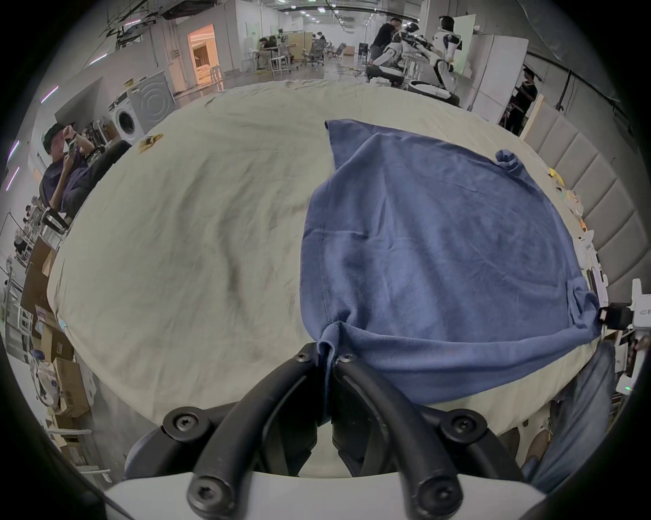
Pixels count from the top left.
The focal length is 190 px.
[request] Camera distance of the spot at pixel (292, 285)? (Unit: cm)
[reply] approx. 16.5 cm
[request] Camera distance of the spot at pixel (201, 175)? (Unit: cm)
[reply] approx. 24.6 cm
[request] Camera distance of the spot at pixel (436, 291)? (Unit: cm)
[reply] approx. 15.9 cm
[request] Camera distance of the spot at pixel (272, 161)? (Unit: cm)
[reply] approx. 25.5 cm
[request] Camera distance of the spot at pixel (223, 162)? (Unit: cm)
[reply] approx. 26.0 cm
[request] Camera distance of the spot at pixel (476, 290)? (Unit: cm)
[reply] approx. 16.2 cm
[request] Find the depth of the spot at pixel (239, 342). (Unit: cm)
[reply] approx. 14.0 cm
